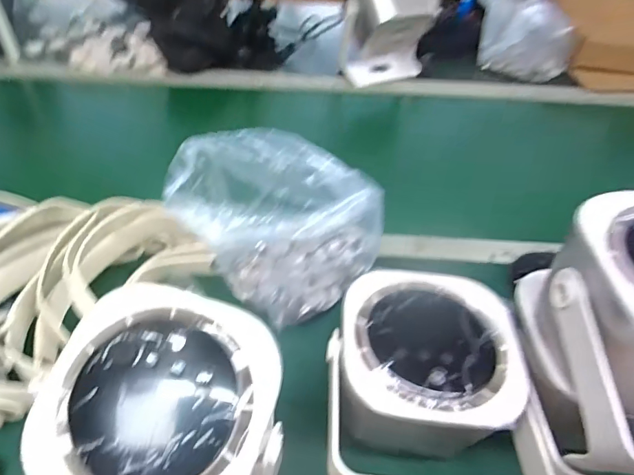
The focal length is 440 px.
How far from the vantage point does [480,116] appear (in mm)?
991

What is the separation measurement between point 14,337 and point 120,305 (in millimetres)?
211

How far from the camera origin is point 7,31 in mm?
816

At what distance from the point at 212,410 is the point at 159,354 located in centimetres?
5.0

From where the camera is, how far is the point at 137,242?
508 mm

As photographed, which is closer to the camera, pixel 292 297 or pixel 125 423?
pixel 125 423

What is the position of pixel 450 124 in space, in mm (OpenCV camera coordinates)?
(284, -239, 1011)

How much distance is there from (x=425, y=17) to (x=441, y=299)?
603mm

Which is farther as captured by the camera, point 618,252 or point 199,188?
point 199,188

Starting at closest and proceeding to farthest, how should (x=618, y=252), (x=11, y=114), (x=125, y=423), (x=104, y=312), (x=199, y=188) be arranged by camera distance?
(x=125, y=423)
(x=104, y=312)
(x=618, y=252)
(x=199, y=188)
(x=11, y=114)

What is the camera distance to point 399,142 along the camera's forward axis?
103.6 cm

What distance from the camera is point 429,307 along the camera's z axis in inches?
15.02

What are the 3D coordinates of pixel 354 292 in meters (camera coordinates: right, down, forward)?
(0.032, 0.050, 0.394)

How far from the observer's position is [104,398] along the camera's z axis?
247 mm

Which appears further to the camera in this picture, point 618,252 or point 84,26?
point 84,26

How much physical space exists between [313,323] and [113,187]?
608 millimetres

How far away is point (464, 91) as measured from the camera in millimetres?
971

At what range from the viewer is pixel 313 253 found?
0.508m

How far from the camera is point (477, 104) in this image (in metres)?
0.977

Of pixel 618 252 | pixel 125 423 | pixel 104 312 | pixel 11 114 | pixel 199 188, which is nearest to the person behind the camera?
pixel 125 423

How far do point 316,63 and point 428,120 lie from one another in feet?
0.987

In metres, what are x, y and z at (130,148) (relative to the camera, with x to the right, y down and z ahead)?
(-0.375, -0.177, 0.857)

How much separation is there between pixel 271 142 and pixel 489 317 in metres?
0.261
